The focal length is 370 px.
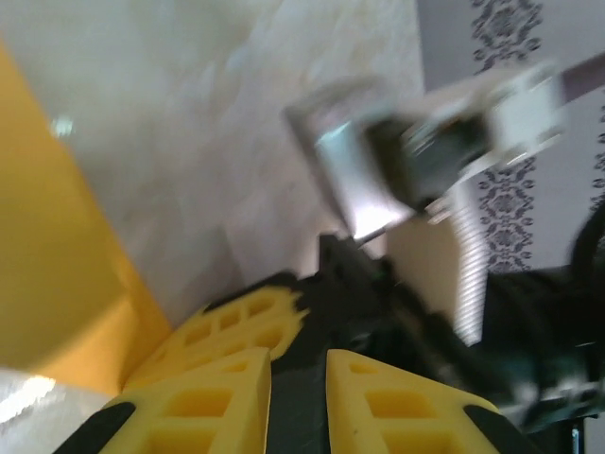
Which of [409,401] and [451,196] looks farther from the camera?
[451,196]

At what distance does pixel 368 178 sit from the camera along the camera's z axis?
96mm

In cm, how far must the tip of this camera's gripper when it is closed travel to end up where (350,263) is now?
4.7

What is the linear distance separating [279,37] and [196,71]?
6.4 cm

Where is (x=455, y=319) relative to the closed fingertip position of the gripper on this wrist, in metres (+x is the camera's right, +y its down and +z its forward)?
(0.044, -0.009, 0.011)

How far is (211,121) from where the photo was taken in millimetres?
152

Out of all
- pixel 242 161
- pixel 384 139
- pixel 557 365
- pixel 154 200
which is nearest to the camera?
pixel 384 139

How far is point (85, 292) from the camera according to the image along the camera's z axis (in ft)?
0.37

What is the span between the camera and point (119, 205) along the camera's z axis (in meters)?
0.12

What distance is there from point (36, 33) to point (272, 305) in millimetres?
104

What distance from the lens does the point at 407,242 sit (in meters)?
0.12

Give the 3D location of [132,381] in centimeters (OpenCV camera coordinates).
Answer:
(-5.4, 5.0, 12.3)

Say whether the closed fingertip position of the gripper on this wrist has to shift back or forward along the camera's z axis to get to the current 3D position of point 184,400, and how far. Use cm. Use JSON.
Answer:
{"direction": "back", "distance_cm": 2.3}

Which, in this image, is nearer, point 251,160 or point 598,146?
point 251,160

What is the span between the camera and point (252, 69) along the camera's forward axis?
17.2cm

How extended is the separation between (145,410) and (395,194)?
7.2 centimetres

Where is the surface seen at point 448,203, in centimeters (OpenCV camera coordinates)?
(3.8, -0.7, 9.3)

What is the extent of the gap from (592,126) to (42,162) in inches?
22.36

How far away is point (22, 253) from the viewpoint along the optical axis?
98 millimetres

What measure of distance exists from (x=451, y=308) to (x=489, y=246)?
561 millimetres

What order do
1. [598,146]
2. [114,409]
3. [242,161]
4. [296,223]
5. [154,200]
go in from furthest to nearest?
1. [598,146]
2. [296,223]
3. [242,161]
4. [154,200]
5. [114,409]

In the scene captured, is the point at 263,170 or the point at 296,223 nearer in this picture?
the point at 263,170

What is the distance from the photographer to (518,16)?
0.43 m

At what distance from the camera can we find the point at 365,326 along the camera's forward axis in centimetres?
10.6

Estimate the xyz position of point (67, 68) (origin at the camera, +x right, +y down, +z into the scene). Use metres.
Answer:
(-0.065, -0.046, 0.105)

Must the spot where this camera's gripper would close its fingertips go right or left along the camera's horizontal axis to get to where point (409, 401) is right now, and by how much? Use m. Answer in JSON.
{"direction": "right", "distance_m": 0.021}

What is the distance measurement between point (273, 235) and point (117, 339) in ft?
0.30
